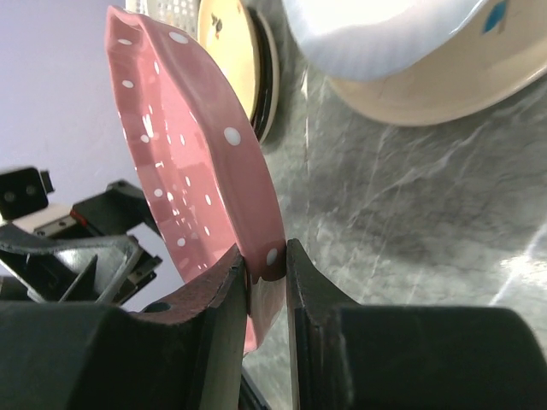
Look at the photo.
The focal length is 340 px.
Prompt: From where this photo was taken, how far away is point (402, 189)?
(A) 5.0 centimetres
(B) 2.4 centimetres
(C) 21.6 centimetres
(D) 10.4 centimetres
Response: (C) 21.6 centimetres

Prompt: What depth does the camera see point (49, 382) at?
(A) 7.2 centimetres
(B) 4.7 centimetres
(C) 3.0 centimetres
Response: (C) 3.0 centimetres

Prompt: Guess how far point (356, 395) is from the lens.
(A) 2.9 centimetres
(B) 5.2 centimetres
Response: (A) 2.9 centimetres

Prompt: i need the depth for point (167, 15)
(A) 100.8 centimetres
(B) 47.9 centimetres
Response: (B) 47.9 centimetres

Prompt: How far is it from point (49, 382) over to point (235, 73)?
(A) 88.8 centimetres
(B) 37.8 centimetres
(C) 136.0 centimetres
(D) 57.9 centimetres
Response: (B) 37.8 centimetres

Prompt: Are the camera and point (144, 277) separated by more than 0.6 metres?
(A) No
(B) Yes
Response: (A) No

